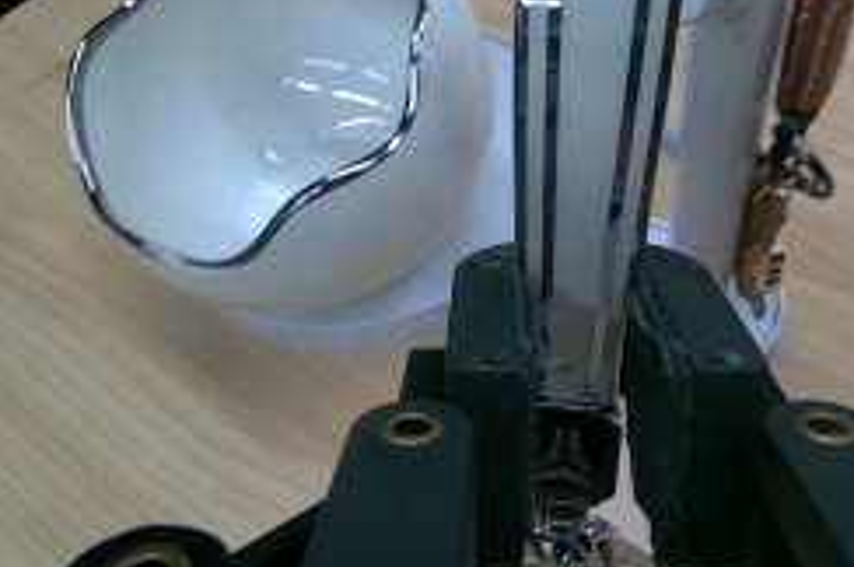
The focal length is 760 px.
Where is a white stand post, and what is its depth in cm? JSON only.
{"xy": [743, 61], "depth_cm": 16.0}
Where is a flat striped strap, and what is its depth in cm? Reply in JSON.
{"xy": [596, 113], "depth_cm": 8.1}
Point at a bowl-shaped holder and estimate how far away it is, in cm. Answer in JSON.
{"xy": [281, 113], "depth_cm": 28.3}
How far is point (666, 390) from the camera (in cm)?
8.1
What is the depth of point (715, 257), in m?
0.217
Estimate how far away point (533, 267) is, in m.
0.090
